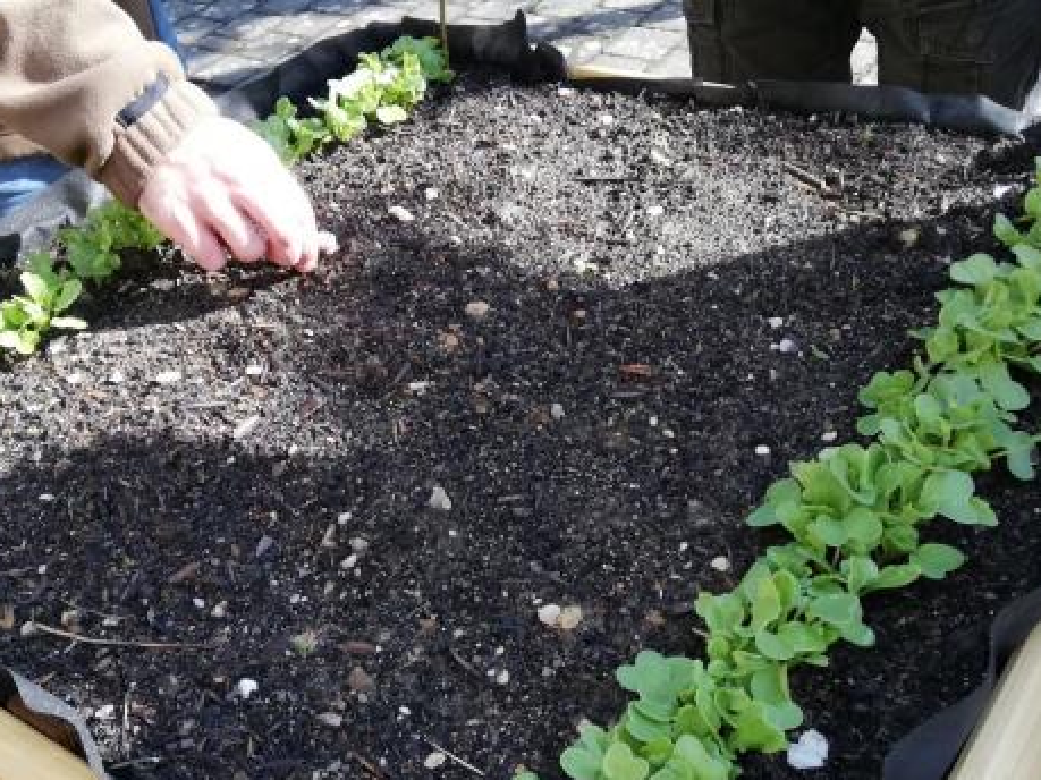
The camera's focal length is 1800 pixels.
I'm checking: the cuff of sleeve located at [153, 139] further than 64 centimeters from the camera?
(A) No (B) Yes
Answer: (B)
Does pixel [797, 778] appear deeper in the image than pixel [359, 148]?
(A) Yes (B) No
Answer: (B)
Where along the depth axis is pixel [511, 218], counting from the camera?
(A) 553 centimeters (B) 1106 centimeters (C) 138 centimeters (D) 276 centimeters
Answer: (C)
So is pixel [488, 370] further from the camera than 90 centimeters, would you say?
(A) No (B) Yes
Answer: (B)
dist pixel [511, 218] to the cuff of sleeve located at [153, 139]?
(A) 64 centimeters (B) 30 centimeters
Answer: (B)
